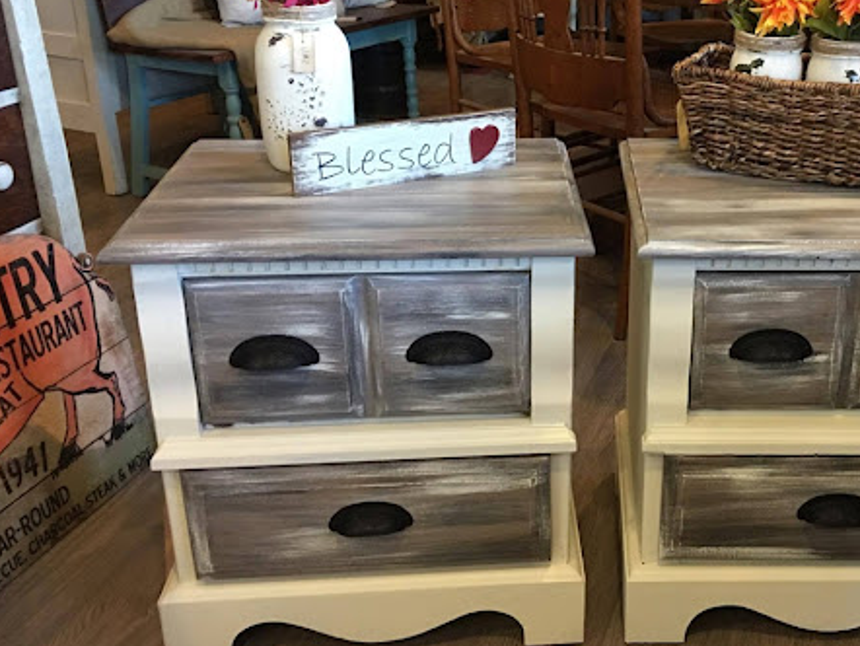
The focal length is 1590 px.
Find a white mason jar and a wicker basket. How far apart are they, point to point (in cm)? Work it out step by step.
White mason jar: at (302, 76), depth ~ 210.1 cm
Wicker basket: at (849, 129), depth ~ 208.6 cm
Offset across the image ~ 72.4 cm
Depth offset = 210.1 - 208.6 = 1.5 cm
Total distance = sqrt(offset across the image**2 + depth offset**2) = sqrt(72.4**2 + 1.5**2) = 72.4 cm
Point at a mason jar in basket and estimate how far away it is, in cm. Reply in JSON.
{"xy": [845, 61], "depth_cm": 211.4}
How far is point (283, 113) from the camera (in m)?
2.117
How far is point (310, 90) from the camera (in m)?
2.109
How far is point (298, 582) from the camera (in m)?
2.122
